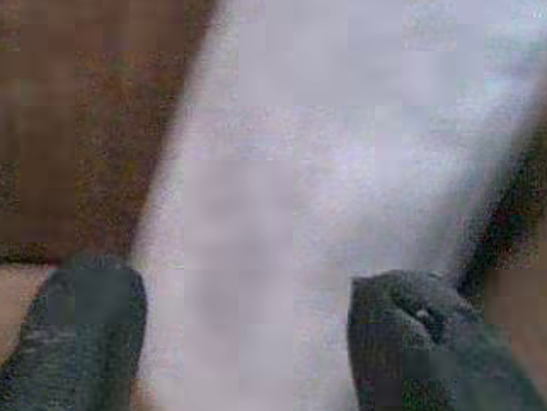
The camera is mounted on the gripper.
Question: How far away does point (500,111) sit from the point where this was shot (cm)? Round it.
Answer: Approximately 34 cm.

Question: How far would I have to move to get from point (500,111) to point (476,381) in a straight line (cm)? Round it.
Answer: ~29 cm

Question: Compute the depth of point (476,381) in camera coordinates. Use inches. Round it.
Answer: 3 in from the camera.

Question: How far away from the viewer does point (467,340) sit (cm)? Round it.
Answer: Around 8 cm.

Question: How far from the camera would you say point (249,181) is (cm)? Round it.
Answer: Estimated at 40 cm.

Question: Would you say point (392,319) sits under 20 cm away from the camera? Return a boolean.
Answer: true

